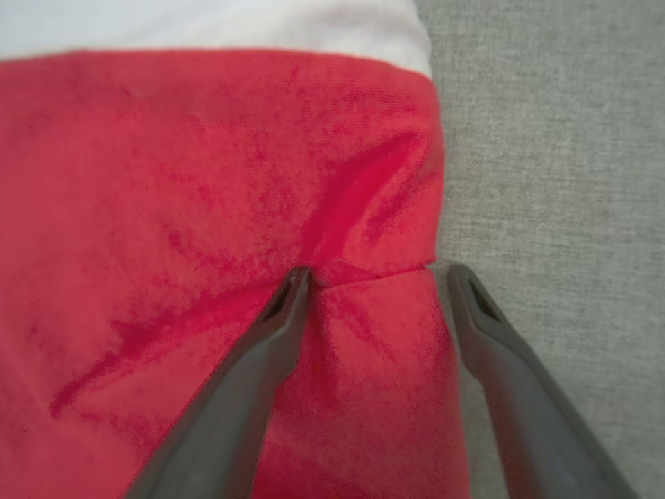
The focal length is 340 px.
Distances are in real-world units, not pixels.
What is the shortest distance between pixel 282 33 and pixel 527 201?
0.100 meters

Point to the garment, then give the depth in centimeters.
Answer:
(165, 207), 12.3 centimeters

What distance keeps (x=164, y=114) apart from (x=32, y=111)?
0.052 metres

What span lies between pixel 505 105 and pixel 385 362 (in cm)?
8.7

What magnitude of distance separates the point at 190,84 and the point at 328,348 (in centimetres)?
10.4

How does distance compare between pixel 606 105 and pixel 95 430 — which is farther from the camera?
pixel 95 430

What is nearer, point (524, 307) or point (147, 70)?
point (524, 307)

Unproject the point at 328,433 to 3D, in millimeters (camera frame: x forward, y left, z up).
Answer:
(99, 1, -53)

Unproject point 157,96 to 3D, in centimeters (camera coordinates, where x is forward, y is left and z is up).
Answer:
(12.9, 6.4, 5.6)

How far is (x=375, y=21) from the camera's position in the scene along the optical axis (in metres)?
0.112

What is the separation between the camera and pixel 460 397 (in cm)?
9.8

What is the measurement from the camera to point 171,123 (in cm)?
12.7

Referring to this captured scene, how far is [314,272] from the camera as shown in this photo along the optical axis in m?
0.108

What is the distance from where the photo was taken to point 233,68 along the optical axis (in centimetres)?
12.2

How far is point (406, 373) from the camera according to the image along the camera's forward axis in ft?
0.312

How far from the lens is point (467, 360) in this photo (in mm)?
85

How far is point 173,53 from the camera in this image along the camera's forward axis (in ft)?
0.422

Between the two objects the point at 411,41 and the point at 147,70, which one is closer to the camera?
the point at 411,41
